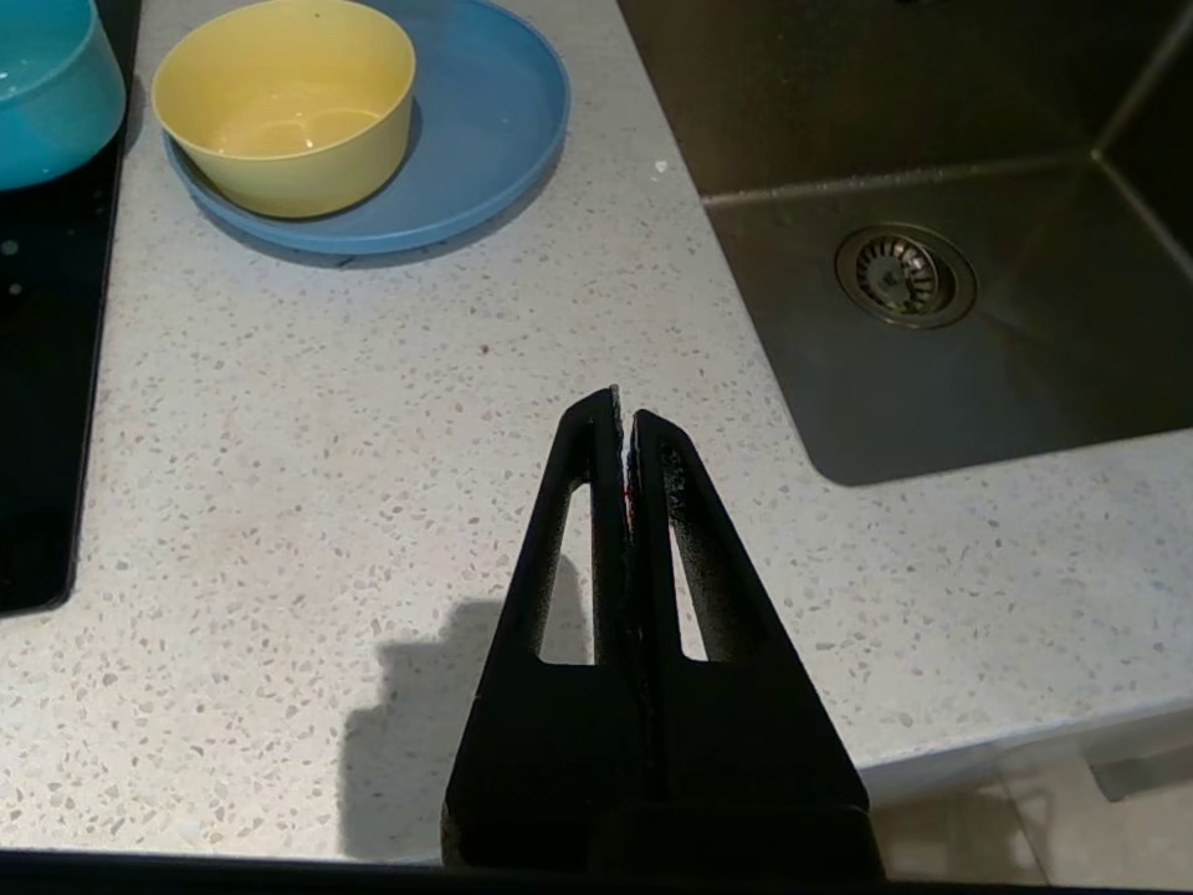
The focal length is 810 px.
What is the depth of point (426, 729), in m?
0.270
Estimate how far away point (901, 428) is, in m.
0.589
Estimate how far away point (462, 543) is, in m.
0.304
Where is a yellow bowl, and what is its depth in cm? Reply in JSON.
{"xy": [280, 91], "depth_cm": 41.5}
